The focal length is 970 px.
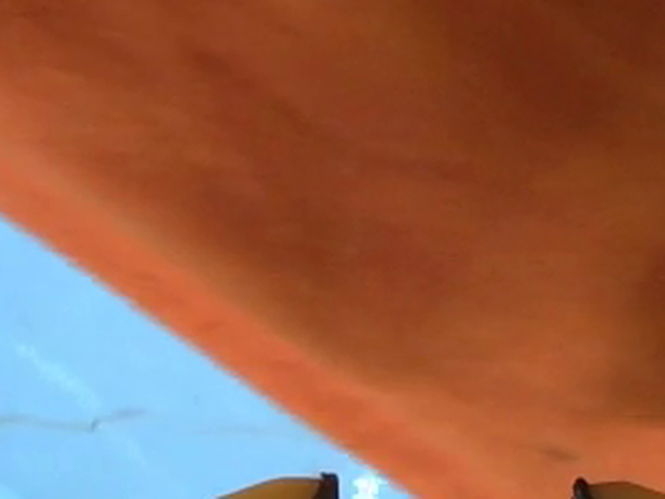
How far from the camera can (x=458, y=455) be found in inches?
4.76

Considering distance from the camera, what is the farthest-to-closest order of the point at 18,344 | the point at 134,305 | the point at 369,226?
the point at 18,344, the point at 134,305, the point at 369,226

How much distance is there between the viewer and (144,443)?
0.527ft

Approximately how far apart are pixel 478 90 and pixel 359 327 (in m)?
0.037

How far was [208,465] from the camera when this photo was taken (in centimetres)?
15.7

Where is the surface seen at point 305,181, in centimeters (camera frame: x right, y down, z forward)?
(-0.2, -0.7, 9.6)

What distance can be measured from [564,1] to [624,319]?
1.40 inches

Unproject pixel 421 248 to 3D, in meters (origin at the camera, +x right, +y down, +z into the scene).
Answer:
(0.009, 0.000, 0.097)

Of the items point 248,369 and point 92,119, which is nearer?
point 92,119

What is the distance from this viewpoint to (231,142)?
95 mm

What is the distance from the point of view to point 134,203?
0.345 feet

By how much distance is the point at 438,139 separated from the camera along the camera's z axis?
86 mm

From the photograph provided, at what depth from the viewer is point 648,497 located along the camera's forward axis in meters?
0.084

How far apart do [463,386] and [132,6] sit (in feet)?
0.178

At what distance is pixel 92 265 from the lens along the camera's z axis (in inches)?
4.66

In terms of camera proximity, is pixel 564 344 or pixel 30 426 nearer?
pixel 564 344

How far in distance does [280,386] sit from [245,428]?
0.022 m

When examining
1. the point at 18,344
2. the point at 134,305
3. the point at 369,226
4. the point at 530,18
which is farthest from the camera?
the point at 18,344

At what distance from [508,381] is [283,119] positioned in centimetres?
3.9

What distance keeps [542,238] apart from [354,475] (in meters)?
0.063

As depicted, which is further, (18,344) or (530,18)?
(18,344)

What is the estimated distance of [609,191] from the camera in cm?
8.3

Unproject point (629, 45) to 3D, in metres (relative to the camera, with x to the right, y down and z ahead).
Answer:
(0.023, -0.016, 0.072)
